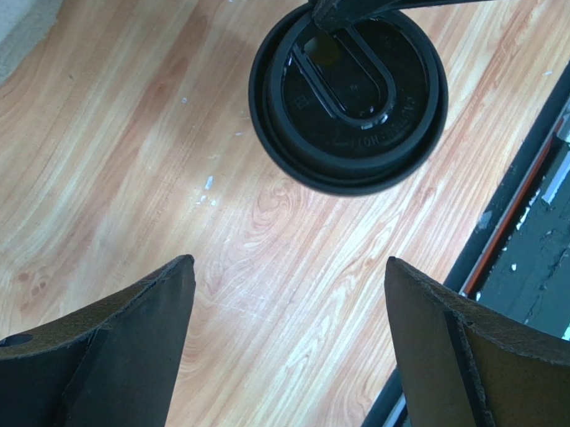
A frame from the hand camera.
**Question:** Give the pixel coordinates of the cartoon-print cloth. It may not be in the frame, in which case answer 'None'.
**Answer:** None

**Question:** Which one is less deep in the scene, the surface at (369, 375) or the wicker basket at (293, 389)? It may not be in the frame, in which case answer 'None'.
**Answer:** None

